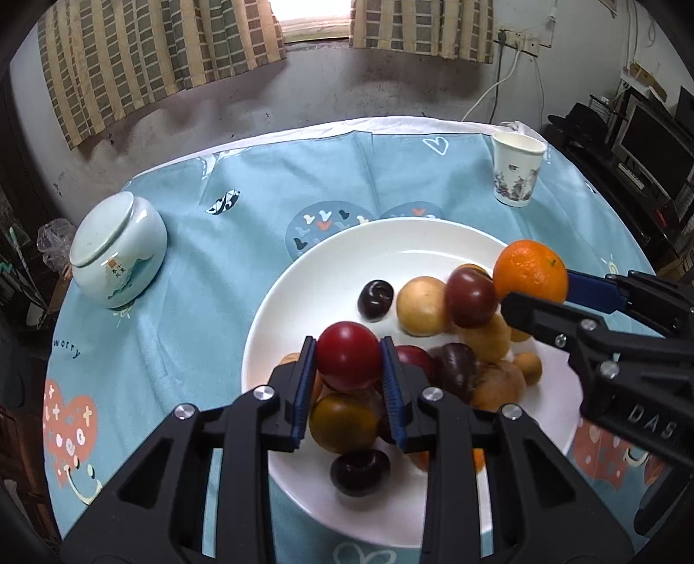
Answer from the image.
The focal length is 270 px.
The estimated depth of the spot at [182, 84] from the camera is 52 centimetres.
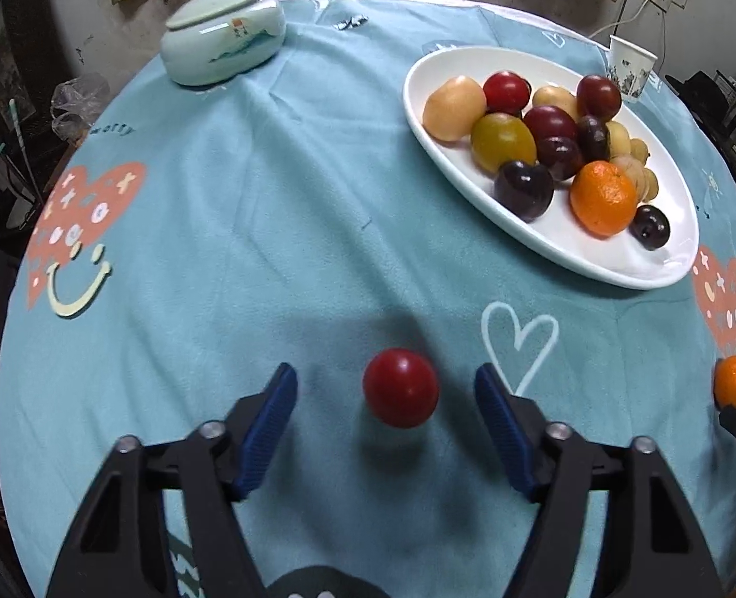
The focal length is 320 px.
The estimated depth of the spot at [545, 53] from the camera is 27 centimetres.
